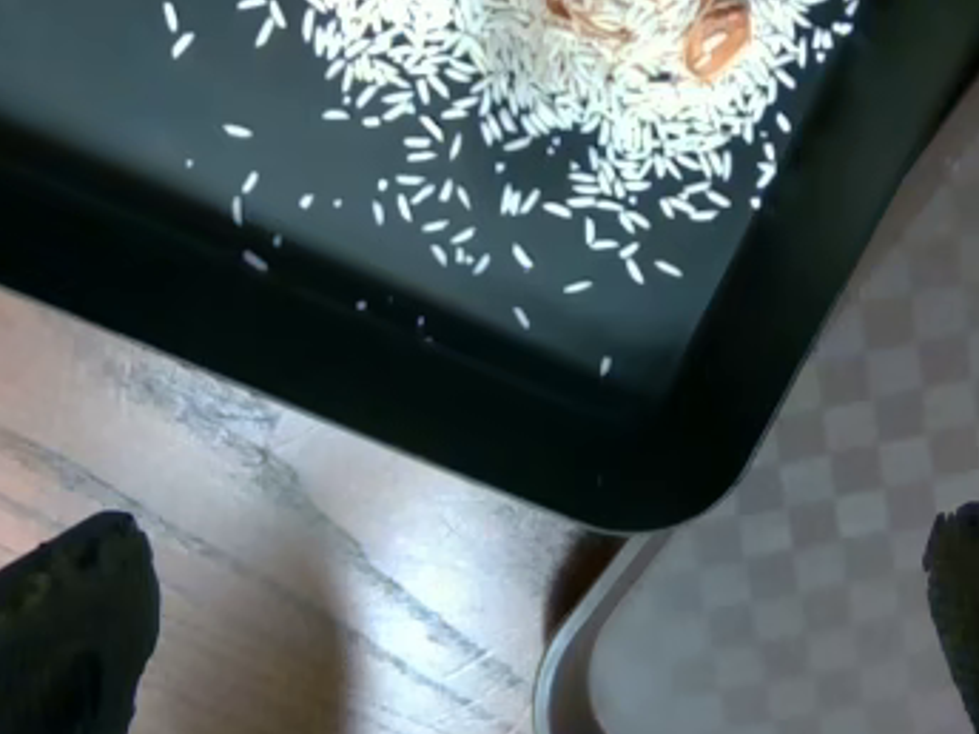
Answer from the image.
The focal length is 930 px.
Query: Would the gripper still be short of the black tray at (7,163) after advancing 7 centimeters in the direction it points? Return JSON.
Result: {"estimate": true}
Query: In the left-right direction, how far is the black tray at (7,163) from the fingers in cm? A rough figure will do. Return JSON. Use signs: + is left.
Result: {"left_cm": 12}
